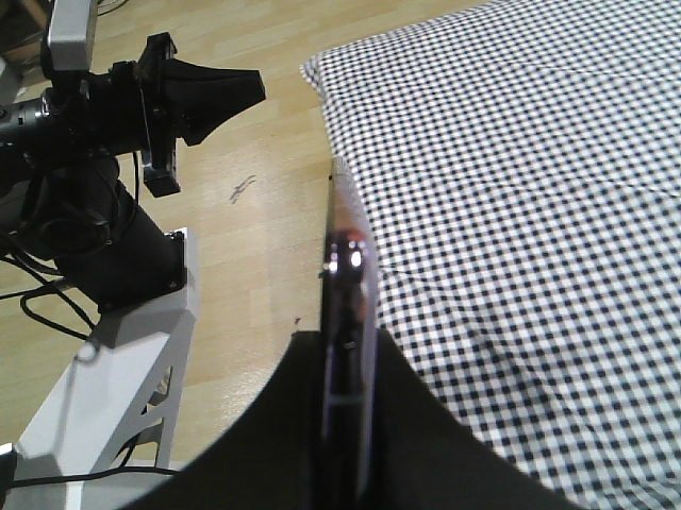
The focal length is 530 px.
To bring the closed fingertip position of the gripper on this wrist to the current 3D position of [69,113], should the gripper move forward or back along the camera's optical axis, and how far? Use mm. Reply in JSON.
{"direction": "forward", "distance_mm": 267}

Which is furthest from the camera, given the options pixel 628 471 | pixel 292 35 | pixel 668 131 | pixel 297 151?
pixel 292 35

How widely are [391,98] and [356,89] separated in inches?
3.67

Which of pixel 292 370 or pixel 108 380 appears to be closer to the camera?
pixel 292 370

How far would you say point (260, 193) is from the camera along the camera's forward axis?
5.770 feet

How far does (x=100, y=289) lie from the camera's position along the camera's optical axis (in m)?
0.53

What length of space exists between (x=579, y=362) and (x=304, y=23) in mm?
2115

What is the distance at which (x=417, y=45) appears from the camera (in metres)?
1.18

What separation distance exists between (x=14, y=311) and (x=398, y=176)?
4.662 feet

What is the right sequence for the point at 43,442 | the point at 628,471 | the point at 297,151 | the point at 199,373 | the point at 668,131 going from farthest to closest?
1. the point at 297,151
2. the point at 199,373
3. the point at 668,131
4. the point at 628,471
5. the point at 43,442

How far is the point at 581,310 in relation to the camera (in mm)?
717

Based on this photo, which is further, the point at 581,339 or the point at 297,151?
the point at 297,151

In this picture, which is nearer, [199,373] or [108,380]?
[108,380]

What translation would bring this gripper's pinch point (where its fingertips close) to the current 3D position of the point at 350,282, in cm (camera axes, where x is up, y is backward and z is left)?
(2.2, 2.5, -0.2)

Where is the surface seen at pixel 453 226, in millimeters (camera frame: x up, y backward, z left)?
(20, -834, -180)

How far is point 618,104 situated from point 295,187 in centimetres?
103.2

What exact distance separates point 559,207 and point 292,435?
0.83m

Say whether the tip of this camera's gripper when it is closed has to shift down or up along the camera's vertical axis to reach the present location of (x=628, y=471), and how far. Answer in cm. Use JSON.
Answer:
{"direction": "down", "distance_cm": 23.0}

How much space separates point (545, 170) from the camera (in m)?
0.87

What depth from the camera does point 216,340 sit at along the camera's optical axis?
1431 mm

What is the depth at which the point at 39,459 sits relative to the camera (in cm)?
47.4

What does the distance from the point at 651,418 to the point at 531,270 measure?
9.41 inches

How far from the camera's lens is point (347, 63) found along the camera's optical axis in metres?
1.21

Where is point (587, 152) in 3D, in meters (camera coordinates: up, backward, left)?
(0.145, -0.875, -0.409)

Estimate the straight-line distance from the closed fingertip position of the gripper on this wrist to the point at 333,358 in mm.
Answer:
27

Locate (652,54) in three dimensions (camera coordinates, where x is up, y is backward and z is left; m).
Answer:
(0.346, -0.984, -0.581)

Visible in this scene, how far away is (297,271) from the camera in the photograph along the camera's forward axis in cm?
151.6
